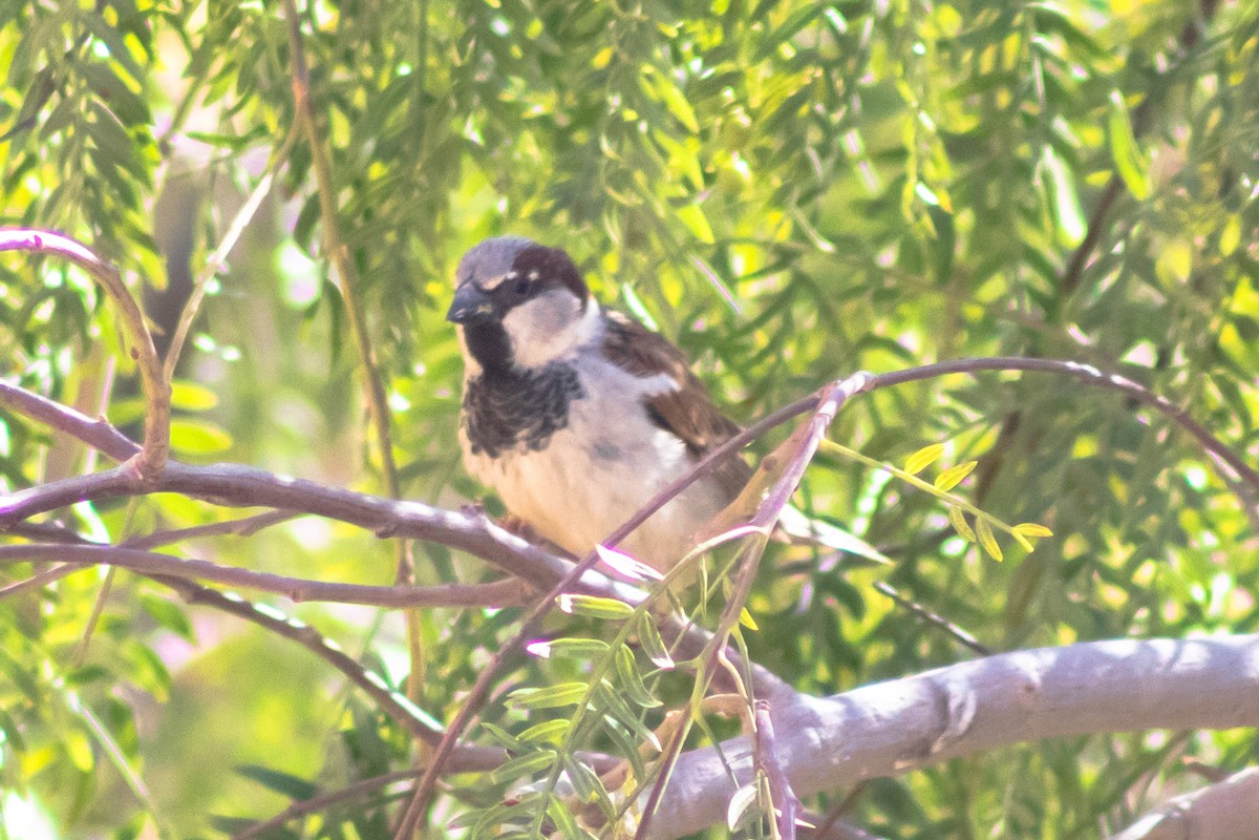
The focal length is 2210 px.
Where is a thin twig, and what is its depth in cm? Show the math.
Pixel: (222, 254)
Edge pixels: (163, 371), (294, 126)
Apparent span = sqrt((294 - 163)^2 + (371 - 126)^2) = 278 px
True span: about 6.4 cm
Distance from the camera = focal length * true span / apparent span = 2210 * 6.4 / 278 = 50.9 cm
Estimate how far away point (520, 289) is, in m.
0.679
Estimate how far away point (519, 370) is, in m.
0.680
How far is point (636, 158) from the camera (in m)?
0.554
